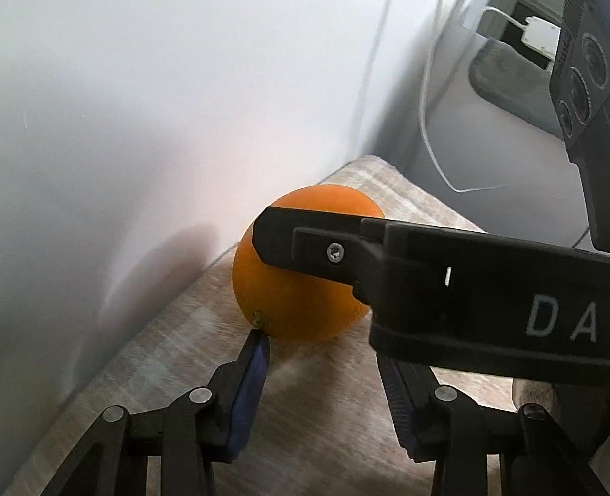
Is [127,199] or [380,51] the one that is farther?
[380,51]

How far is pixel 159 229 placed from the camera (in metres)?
0.12

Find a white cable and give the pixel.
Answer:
[423,112]

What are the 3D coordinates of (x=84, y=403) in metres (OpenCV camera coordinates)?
(-0.098, 0.066, 0.095)

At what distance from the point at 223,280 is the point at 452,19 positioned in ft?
1.37

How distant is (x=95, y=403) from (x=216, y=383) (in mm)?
71

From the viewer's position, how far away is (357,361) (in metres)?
0.15

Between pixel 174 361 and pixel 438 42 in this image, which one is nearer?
pixel 174 361

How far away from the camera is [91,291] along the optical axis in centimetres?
9.8

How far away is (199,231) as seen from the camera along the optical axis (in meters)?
0.15

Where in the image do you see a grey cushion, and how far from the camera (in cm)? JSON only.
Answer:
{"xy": [507, 73], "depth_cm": 28.0}

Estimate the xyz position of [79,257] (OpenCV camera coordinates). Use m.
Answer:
(-0.079, 0.003, 0.085)

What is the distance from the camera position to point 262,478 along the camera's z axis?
9.4 centimetres

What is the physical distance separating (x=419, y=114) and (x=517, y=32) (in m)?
0.22

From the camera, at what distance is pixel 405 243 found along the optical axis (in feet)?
0.18

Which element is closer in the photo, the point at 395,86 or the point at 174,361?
the point at 174,361

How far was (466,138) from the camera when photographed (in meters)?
0.36

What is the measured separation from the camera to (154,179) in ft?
0.34

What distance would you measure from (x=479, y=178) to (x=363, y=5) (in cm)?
32.5
